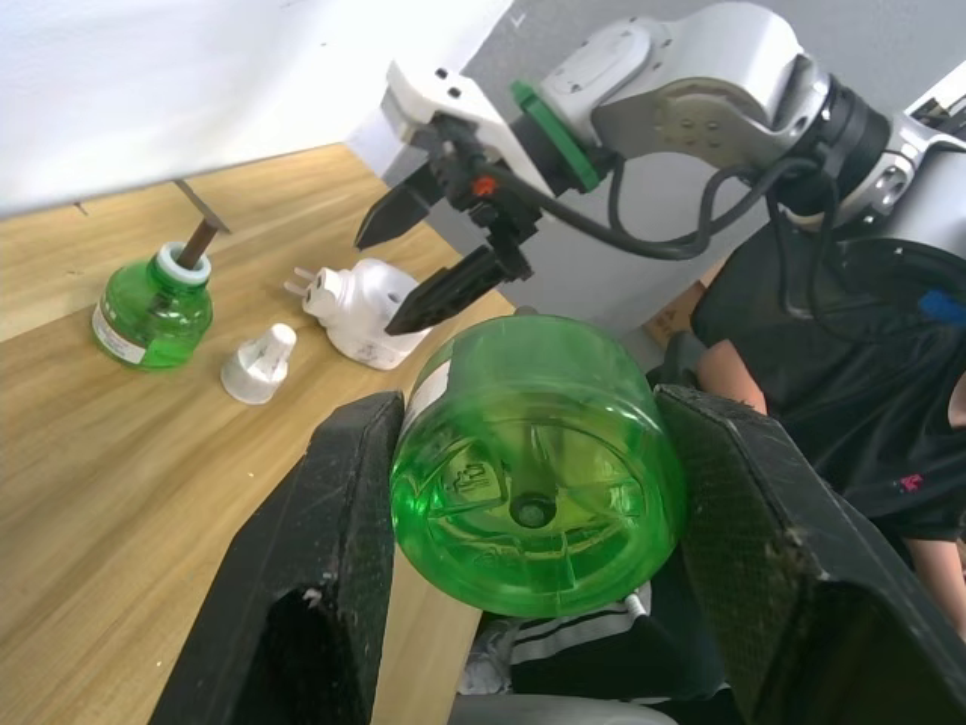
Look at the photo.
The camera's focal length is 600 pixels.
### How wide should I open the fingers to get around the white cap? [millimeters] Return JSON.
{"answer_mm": 25}

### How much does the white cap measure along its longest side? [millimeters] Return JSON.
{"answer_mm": 42}

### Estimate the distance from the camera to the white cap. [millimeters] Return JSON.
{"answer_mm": 276}

